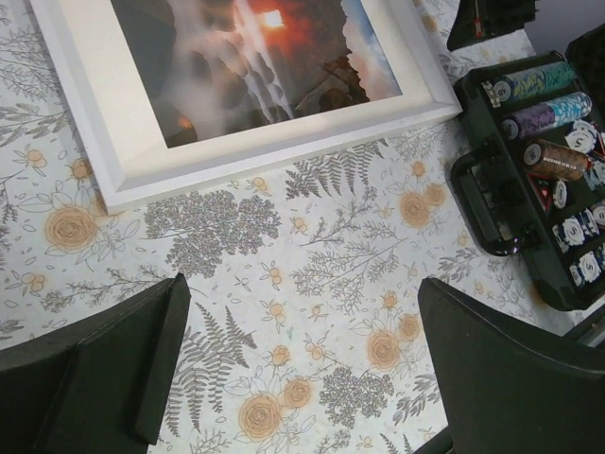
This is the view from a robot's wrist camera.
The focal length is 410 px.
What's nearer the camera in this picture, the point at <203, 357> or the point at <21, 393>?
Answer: the point at <21, 393>
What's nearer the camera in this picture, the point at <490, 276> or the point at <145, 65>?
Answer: the point at <145, 65>
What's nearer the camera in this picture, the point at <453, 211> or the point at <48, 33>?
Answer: the point at <48, 33>
